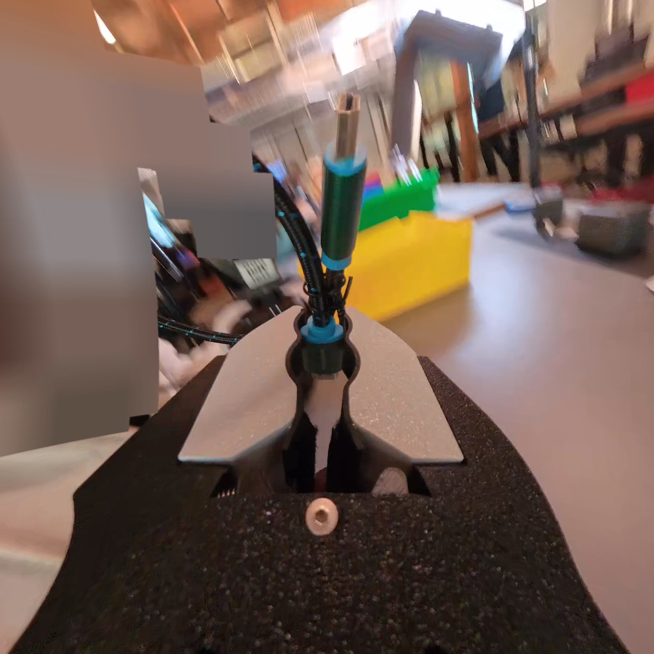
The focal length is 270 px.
Check: point 551,270 nearer than 81 cm to camera? Reply YES or NO. Answer: YES
how far away is point 479,343 from the camera in this shot
Use cm. Round it. Answer: 34
Point 268,109 — depth (cm)? Round it. Answer: 479
